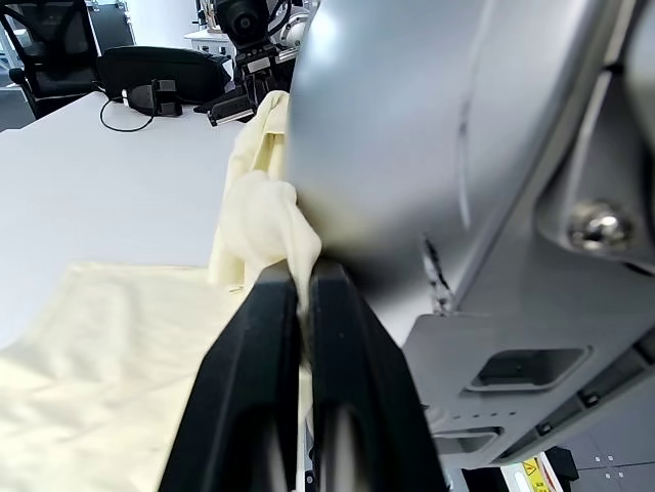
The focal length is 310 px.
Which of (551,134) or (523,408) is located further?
(523,408)

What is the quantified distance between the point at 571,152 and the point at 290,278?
6.7 cm

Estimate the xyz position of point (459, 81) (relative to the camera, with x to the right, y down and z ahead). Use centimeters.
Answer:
(3.3, -4.4, 7.7)

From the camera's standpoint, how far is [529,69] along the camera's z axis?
6.3 cm

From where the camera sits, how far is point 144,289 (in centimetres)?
37.9

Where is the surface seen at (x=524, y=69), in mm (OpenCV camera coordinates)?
(41, -39, 64)

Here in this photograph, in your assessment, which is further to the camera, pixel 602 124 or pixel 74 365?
pixel 74 365

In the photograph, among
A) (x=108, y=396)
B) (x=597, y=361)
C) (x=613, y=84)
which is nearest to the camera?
(x=613, y=84)

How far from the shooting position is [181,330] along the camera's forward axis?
33.7 centimetres

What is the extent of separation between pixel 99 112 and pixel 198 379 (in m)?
1.099

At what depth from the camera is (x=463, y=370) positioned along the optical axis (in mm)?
116

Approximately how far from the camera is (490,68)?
0.233 ft

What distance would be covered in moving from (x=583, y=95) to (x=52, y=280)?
19.97 inches

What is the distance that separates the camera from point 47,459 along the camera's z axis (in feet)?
0.760

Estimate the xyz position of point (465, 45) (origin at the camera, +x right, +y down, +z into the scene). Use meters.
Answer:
(0.034, -0.052, 0.076)

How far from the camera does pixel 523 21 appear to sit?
0.210 feet

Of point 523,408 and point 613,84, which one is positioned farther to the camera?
point 523,408

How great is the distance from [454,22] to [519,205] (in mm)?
48

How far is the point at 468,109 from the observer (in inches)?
3.00

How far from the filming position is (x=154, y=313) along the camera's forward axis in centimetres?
35.3

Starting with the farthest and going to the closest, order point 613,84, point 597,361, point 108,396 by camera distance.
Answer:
point 108,396
point 597,361
point 613,84

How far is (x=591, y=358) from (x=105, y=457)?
31.6 cm
